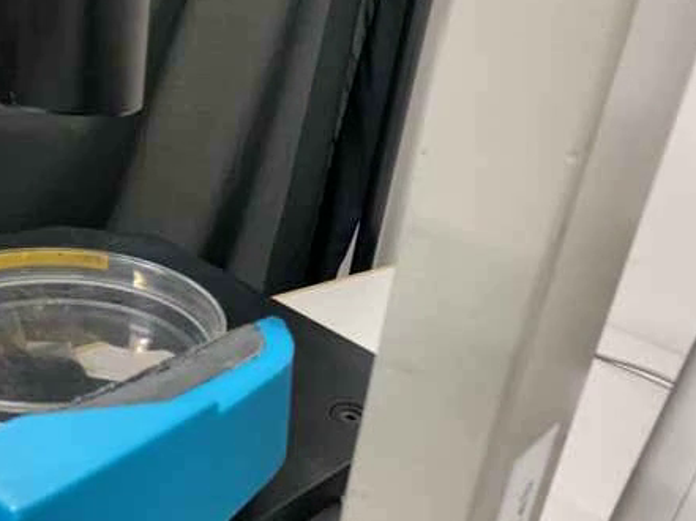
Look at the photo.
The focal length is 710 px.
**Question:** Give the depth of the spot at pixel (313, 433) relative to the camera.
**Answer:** Approximately 18.6 centimetres.

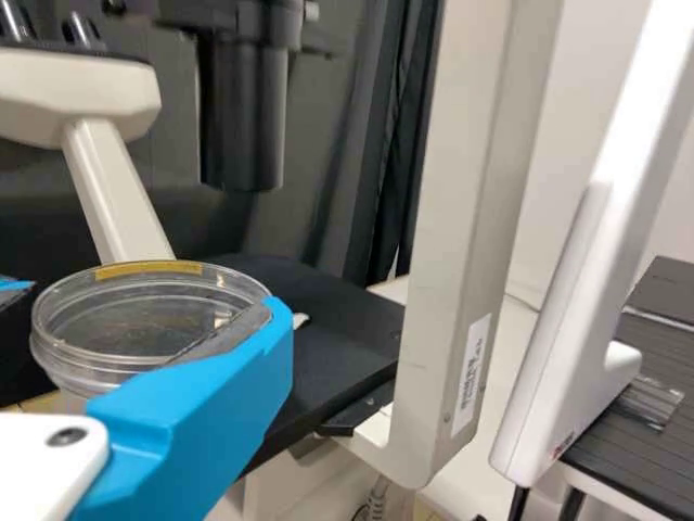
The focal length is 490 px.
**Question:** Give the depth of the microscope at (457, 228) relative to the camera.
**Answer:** Approximately 15.7 centimetres.

